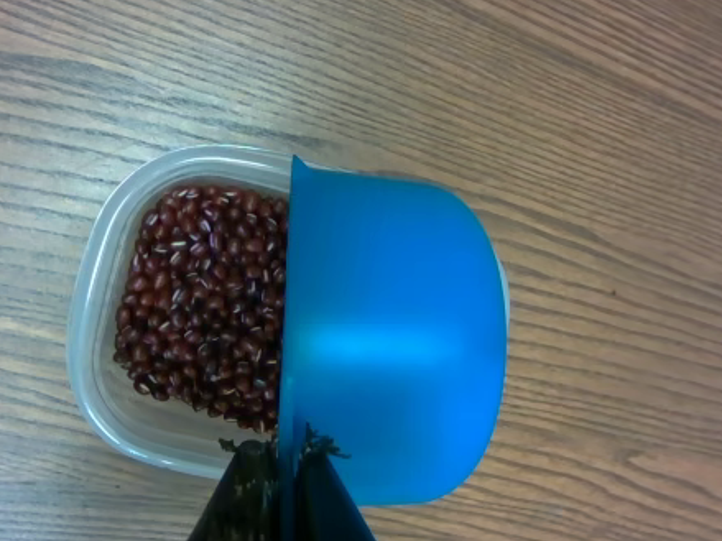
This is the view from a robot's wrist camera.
the point at (183,502) camera range = 26 centimetres
farther from camera (the point at (124,352) vs the point at (637,152)) = The point at (637,152)
the point at (607,525) distance to camera = 35 centimetres
the point at (597,387) depth value = 34 centimetres
the point at (563,283) z-depth = 32 centimetres
distance between the point at (597,387) and the point at (124,352) = 27 centimetres
the point at (527,110) camera range = 30 centimetres
